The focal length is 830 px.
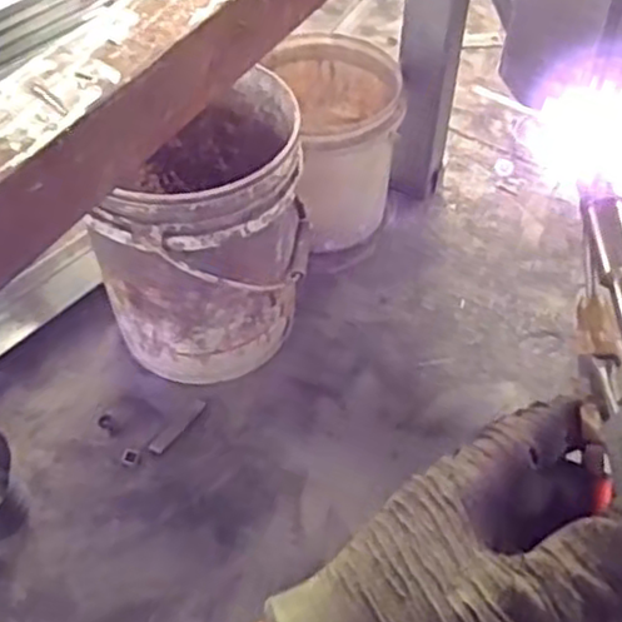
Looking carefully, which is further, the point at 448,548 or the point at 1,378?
the point at 1,378

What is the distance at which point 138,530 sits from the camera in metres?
1.07

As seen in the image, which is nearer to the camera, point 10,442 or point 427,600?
point 427,600

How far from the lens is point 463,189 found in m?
1.46

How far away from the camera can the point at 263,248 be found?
3.423 ft

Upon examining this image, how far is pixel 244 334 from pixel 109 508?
28.7 cm

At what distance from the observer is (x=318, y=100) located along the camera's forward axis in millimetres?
1390

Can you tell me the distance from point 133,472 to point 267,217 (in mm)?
397

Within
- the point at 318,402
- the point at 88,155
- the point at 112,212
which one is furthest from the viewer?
the point at 318,402

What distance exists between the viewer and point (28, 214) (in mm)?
551

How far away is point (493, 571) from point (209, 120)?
0.98 m

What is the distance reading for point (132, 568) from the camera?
3.398ft

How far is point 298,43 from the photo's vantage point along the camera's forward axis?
135.2 centimetres

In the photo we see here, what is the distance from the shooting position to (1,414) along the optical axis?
1171mm

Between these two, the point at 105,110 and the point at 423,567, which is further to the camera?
the point at 105,110

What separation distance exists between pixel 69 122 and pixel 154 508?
0.65 metres

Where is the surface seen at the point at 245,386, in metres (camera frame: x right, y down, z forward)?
(-0.095, 0.109, 1.219)

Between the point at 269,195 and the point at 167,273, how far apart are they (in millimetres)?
159

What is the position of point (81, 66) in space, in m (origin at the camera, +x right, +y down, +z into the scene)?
(-0.168, -0.179, 0.601)

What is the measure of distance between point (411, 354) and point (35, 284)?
57.1cm

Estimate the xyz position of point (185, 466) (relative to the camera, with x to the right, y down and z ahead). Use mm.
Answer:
(-168, 208, 1126)

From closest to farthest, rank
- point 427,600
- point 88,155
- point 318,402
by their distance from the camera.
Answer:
point 427,600
point 88,155
point 318,402

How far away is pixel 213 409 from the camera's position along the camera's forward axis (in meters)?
1.19
